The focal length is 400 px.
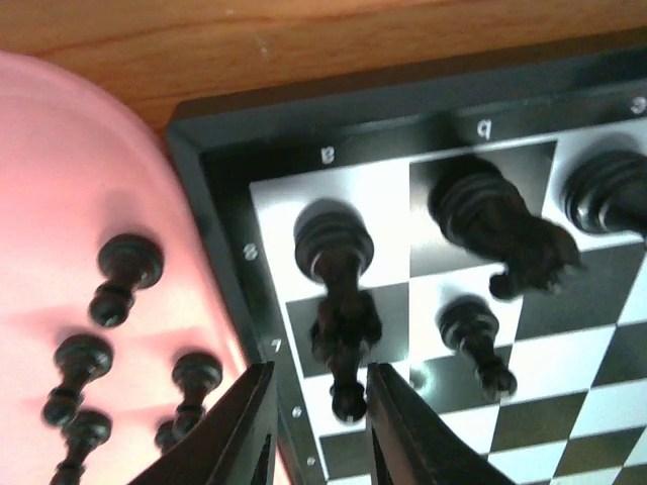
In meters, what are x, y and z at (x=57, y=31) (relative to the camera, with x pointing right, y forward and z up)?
(-0.051, 0.075, 0.041)

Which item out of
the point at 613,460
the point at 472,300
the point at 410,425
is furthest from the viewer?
the point at 613,460

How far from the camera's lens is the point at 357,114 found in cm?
7.4

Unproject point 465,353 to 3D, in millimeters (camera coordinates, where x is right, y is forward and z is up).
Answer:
(38, 102, -28)

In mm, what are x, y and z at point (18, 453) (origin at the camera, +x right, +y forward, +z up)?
(-110, 143, -76)

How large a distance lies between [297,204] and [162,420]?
0.106 m

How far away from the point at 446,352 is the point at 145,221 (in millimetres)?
90

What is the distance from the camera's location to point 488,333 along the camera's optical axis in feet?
0.331

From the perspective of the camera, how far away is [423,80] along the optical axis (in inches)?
2.93

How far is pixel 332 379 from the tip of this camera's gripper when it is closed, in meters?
0.023

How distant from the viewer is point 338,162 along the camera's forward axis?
0.079 meters

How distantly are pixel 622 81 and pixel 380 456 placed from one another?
0.292 ft

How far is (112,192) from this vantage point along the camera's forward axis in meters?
0.092

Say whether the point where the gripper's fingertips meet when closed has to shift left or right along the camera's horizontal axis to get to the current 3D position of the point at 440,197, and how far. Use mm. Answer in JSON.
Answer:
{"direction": "right", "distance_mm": 26}

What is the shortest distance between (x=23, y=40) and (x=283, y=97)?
5.1 centimetres

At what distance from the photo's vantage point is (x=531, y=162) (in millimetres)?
83

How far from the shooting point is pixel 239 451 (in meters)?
0.061

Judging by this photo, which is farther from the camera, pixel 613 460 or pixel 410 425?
pixel 613 460

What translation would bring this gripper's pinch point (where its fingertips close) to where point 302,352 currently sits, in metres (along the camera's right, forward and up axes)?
(-0.005, 0.014, 0.005)

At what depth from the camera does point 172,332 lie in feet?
0.387

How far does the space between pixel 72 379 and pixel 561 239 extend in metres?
0.121

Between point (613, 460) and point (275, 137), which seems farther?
point (613, 460)

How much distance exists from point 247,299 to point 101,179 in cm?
4.3

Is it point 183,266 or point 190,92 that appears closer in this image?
point 190,92

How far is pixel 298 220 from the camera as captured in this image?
8.6cm

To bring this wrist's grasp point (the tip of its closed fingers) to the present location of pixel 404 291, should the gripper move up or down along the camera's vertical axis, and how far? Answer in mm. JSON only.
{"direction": "up", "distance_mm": 22}

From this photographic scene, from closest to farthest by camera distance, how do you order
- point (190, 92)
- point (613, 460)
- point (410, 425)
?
1. point (410, 425)
2. point (190, 92)
3. point (613, 460)
